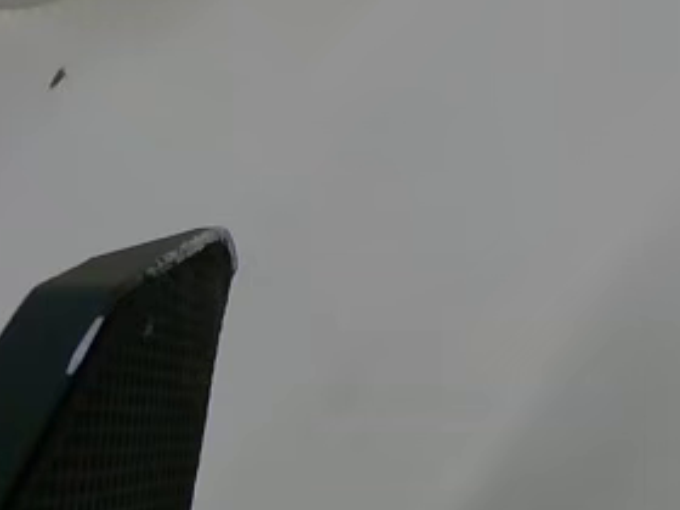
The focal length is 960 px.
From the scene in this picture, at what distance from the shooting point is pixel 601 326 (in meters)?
0.169

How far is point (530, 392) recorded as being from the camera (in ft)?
0.543

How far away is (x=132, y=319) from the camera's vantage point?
0.253 feet

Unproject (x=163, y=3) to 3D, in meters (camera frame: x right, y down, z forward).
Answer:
(-0.052, -0.075, 0.288)

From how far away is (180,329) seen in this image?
89 mm

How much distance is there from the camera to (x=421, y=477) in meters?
0.162

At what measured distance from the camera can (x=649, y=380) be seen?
0.522 feet

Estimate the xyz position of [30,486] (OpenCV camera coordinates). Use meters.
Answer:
(-0.019, 0.014, 0.062)

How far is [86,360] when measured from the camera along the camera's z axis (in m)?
0.070

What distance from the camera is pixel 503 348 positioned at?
0.173 m

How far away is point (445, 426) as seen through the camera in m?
0.166
